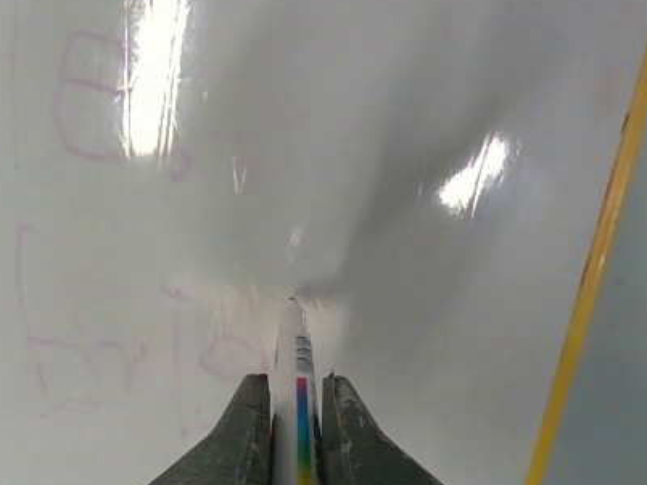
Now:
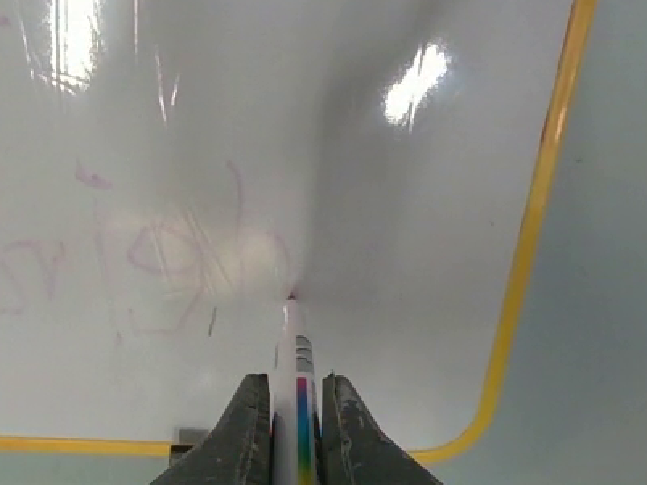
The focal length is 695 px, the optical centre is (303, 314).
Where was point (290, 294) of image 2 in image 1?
hidden
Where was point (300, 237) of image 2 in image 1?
[355, 354]
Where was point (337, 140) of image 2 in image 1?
[393, 273]
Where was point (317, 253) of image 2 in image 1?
[369, 369]
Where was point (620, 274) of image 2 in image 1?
out of view
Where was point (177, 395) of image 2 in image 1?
out of view
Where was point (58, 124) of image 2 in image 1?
[152, 246]
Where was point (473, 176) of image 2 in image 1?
[515, 310]
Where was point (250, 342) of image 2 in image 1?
hidden
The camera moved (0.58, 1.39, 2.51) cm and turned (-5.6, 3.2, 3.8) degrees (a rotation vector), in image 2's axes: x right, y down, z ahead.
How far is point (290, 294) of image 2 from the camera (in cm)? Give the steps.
Match in image 1: hidden, so can't triangulate
Depth ~ 23.1 cm
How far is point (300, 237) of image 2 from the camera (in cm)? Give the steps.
Match in image 1: (355, 354)
Lens distortion: small
Without the rotation = (355, 354) rotated by (5.6, -3.2, -3.8) degrees = (316, 284)
Shift in y = 284 - 237 = 47 px
Pixels from centre = 284 - 314 = -30 px
Depth = (focal length * move down - pixels from centre * move ahead) / shift = (695 * 1.39 - (-30) * 2.51) / 47 = (966.05 - (-75.3)) / 47 = 1041.35 / 47 = 22.2 cm
